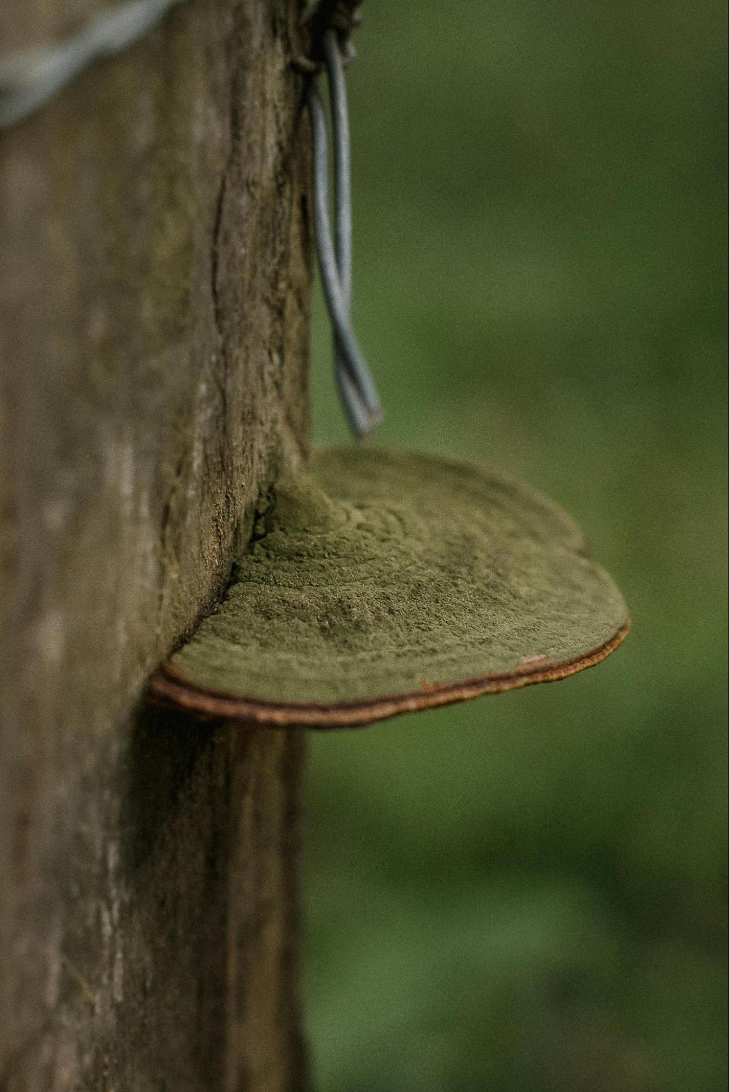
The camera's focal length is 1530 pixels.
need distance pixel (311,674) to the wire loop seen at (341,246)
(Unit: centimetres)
8.2
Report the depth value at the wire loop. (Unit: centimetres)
26.4
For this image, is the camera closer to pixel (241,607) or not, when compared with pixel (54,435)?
no
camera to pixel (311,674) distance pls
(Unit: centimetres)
22.4
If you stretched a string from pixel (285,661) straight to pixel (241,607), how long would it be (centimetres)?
1.9
